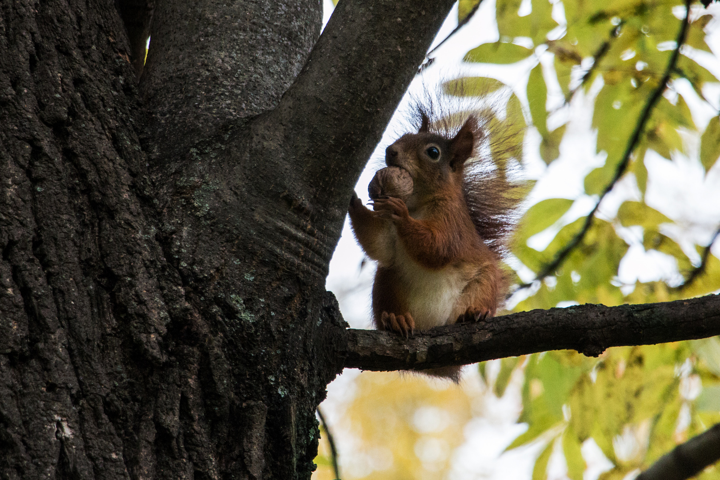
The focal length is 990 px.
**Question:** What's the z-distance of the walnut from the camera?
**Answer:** Approx. 75.9 centimetres.

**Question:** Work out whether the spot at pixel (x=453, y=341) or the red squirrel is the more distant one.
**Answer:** The red squirrel.

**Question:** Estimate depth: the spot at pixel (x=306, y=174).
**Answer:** Approx. 55.1 centimetres.

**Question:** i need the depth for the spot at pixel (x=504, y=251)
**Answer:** Approx. 83.7 centimetres.

